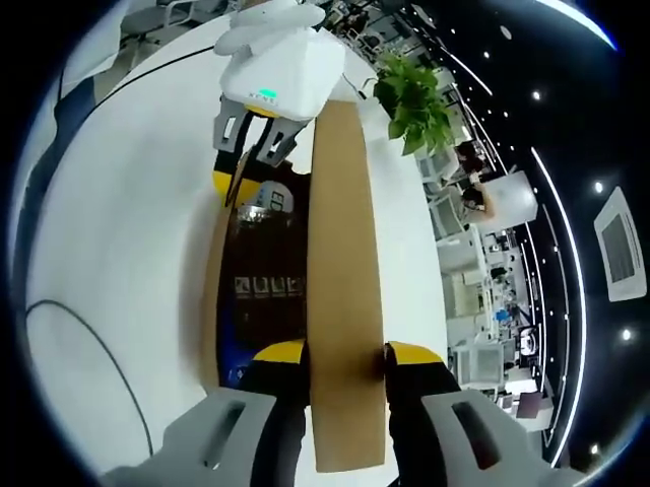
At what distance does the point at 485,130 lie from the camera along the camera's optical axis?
3937mm

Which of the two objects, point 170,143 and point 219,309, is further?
point 170,143

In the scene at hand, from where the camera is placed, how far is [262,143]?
6.73 inches

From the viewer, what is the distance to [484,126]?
12.832 feet

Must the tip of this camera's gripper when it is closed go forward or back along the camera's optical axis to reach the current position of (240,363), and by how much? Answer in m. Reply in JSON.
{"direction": "forward", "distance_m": 0.045}

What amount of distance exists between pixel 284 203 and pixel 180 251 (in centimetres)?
15.1

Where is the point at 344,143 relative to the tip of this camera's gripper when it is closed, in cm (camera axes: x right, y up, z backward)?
(-0.6, 12.7, -1.0)

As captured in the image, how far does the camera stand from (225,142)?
0.511 ft

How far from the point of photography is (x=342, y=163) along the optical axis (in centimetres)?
12.8

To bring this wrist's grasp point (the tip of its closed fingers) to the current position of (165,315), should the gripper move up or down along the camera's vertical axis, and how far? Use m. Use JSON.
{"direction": "down", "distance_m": 0.022}

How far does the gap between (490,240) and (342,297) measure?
5.637 metres

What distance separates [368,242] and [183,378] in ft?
0.836

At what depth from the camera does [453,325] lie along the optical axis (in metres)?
2.233

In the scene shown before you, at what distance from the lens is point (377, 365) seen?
89 mm

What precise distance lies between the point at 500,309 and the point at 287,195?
5.138m

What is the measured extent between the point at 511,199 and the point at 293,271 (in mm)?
5195

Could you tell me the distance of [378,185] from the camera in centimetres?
62.3

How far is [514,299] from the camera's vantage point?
143.34 inches

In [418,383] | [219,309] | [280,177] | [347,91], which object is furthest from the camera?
[347,91]

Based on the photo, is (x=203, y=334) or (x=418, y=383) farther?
(x=203, y=334)

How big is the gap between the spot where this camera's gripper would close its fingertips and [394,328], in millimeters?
406

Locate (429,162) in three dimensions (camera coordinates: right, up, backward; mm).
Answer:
(1062, 977, -2201)

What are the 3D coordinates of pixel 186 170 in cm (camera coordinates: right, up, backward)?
(-21.3, 10.7, -23.3)

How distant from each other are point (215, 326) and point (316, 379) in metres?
0.119

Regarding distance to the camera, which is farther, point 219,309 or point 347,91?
point 347,91

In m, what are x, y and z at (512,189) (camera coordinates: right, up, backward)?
(3.918, 1.293, -3.499)

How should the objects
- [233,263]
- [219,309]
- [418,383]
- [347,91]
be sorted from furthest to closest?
1. [347,91]
2. [233,263]
3. [219,309]
4. [418,383]
